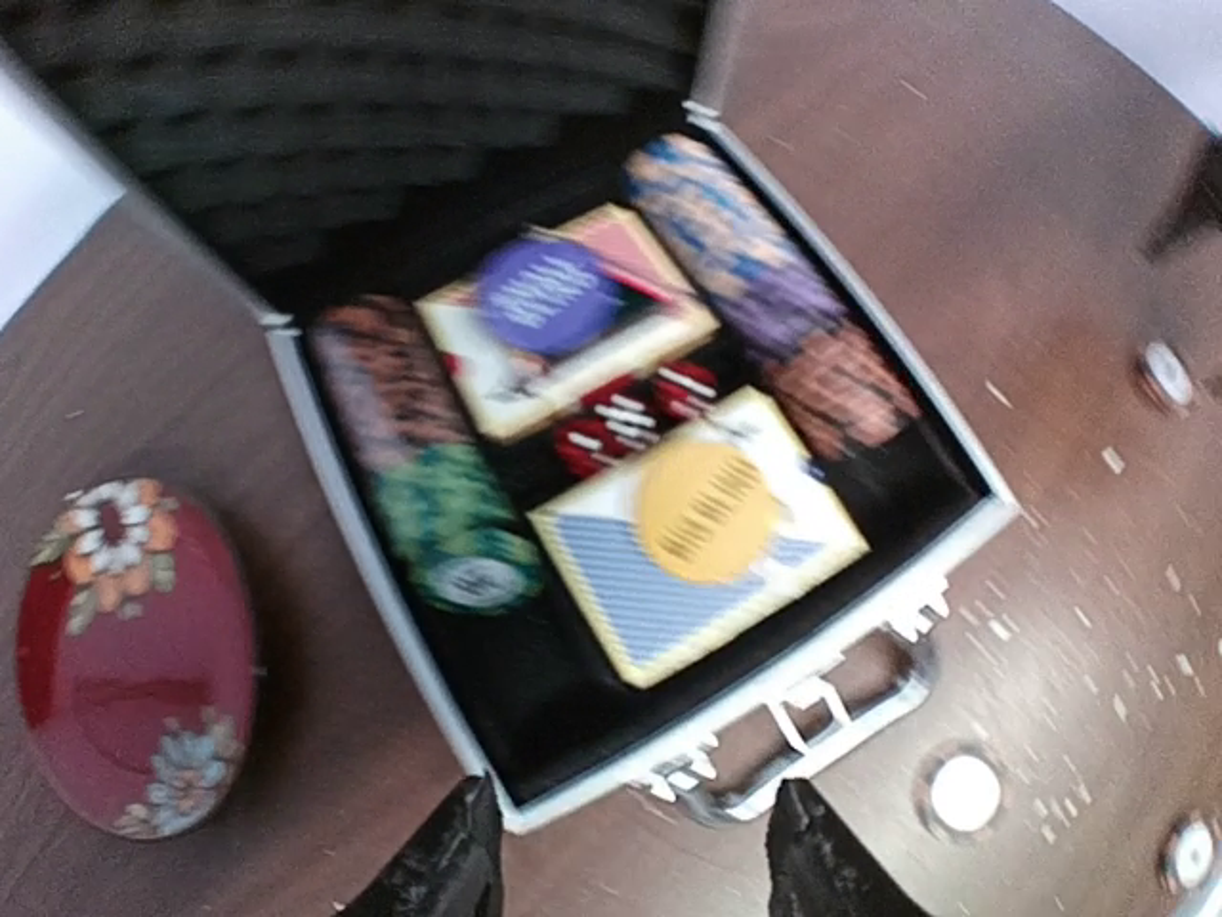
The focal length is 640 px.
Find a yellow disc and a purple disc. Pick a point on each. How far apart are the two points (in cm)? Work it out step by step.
Yellow disc: pixel (707, 505), depth ≈ 20.7 cm
Purple disc: pixel (545, 291), depth ≈ 22.0 cm
Offset across the image ≈ 9.3 cm
Depth offset = 22.0 − 20.7 = 1.3 cm
Straight-line distance = √(offset across the image² + depth offset²) = √(9.3² + 1.3²) = 9.4 cm
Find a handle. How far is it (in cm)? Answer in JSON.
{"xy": [732, 807], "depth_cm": 19.8}
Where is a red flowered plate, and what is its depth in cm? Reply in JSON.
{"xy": [134, 629], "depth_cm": 21.8}
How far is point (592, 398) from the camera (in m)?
0.232
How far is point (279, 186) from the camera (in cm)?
17.9
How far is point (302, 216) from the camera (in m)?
0.201
